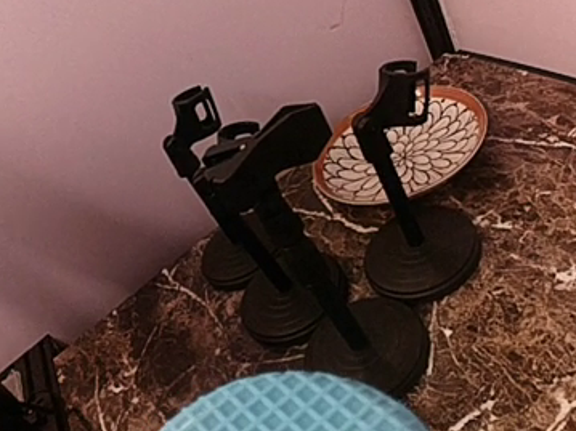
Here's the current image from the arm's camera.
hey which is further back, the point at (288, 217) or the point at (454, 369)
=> point at (454, 369)
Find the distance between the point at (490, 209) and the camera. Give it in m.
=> 0.510
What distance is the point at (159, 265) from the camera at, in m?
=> 0.742
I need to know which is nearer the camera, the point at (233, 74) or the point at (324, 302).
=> point at (324, 302)
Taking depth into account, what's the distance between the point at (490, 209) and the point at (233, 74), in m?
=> 0.369
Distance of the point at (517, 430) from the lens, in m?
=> 0.344
